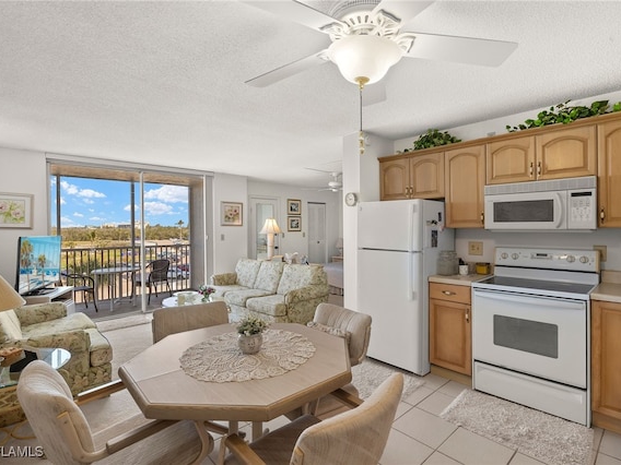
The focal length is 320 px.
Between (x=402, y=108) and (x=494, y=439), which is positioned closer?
(x=494, y=439)

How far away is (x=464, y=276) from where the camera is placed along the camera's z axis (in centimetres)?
298

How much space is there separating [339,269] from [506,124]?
13.1 ft

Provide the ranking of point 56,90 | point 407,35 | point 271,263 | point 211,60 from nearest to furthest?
point 407,35
point 211,60
point 56,90
point 271,263

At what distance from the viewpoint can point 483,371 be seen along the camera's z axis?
261 centimetres

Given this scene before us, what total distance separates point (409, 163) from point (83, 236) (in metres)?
5.39

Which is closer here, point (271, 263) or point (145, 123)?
point (145, 123)

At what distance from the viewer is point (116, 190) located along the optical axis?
5609 millimetres

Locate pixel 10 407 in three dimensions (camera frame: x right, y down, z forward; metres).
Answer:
(-1.81, 1.06, 1.98)

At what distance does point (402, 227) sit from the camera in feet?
9.80

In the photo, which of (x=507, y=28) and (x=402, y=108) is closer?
(x=507, y=28)

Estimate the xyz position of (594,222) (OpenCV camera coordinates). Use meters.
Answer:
(2.09, -0.08, 2.30)

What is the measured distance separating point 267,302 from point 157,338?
2.03 meters

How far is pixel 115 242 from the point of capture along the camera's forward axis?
5788mm

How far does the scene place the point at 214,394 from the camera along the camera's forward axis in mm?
1241

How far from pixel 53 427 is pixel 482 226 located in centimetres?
314

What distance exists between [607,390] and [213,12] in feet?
10.8

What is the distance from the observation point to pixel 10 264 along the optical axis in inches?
157

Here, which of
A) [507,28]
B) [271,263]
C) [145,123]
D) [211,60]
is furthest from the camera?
[271,263]

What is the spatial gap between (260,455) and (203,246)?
16.7 ft

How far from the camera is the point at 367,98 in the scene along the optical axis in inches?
75.1

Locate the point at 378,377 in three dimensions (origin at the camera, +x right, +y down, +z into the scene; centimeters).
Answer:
(63, 133, 292)

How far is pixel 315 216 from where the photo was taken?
8437mm
